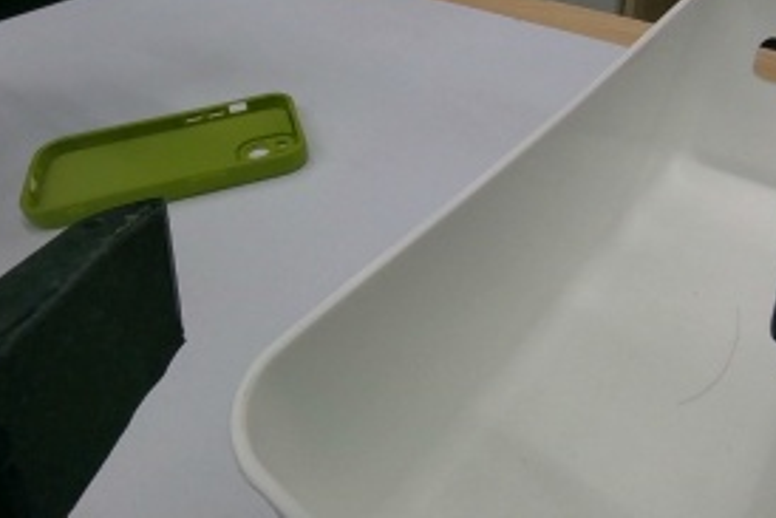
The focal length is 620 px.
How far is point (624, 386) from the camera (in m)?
0.22
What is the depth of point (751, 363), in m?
0.22
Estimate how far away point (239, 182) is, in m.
0.33
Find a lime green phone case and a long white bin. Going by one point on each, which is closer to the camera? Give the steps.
Lime green phone case: pixel (222, 145), depth ~ 36.4 cm
Long white bin: pixel (536, 372), depth ~ 22.4 cm
Comparison: 22.4 < 36.4
Closer: long white bin
